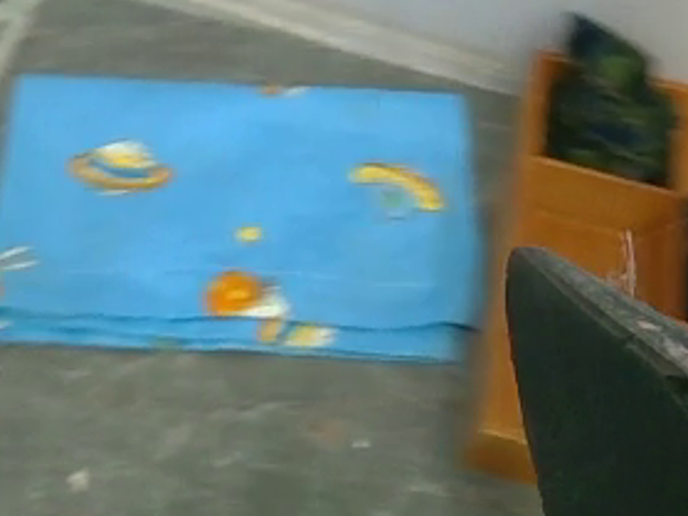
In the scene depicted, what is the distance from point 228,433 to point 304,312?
0.256 feet

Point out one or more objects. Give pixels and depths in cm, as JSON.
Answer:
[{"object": "blue pouch", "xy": [223, 211], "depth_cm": 55.7}]

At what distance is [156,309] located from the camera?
1.707ft

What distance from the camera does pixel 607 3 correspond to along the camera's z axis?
0.586 metres

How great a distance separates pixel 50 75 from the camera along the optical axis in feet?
1.938

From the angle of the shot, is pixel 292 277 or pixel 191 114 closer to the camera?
pixel 292 277

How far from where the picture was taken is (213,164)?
22.52 inches

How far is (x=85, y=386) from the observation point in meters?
0.502

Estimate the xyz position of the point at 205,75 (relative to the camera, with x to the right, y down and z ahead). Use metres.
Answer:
(-0.091, -0.120, 0.620)

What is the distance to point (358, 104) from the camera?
0.611 meters

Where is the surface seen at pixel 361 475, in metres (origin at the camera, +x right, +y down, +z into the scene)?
(0.007, 0.108, 0.504)

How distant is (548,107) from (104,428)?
315 millimetres

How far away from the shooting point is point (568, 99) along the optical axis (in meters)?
0.580

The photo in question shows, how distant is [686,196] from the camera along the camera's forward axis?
1.845 ft

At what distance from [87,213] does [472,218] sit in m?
0.227

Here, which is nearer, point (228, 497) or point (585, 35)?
point (228, 497)

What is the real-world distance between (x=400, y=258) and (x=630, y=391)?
456 millimetres

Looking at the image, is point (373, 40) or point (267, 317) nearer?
point (267, 317)
